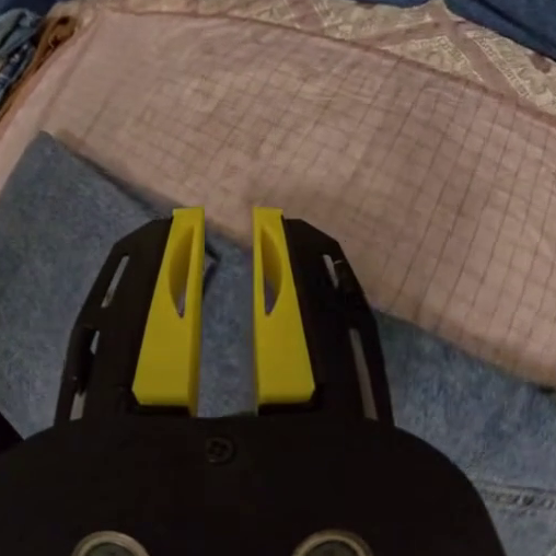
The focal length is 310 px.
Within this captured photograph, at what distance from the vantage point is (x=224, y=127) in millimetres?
285

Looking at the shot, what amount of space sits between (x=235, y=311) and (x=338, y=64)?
270 mm

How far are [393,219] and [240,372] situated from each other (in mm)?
164

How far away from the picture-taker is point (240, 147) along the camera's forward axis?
0.276 metres

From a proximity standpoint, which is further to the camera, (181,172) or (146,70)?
(146,70)

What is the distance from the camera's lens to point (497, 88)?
231mm

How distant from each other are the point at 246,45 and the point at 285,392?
1.270ft

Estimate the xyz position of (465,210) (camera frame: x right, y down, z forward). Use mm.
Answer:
(154, -47, 223)

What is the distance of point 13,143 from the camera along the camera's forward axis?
379 millimetres

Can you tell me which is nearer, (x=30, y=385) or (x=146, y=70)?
(x=30, y=385)

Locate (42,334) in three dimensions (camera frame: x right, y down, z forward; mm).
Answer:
(-246, 73, 267)

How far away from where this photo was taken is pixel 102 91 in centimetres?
34.5

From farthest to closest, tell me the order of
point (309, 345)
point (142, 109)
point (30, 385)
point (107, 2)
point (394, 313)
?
point (107, 2)
point (142, 109)
point (30, 385)
point (394, 313)
point (309, 345)

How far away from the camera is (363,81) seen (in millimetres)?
261

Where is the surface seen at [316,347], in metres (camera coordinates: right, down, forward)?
(0.010, 0.017, 0.076)

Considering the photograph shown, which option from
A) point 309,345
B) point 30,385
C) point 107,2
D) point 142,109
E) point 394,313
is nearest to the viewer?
point 309,345

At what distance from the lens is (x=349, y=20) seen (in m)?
0.286

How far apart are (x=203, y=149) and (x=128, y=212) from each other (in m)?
0.100

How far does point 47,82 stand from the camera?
39.3 cm

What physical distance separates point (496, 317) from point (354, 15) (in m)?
0.369

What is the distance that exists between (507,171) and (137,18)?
2.003ft

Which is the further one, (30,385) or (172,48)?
(172,48)

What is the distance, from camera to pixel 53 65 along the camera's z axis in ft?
1.330
